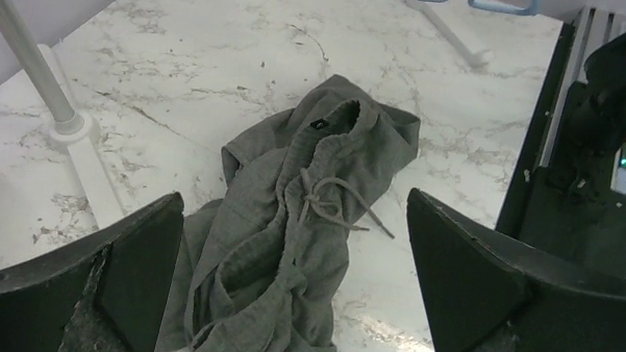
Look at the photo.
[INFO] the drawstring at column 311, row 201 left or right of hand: right
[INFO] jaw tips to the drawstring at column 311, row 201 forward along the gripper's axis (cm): 15.8
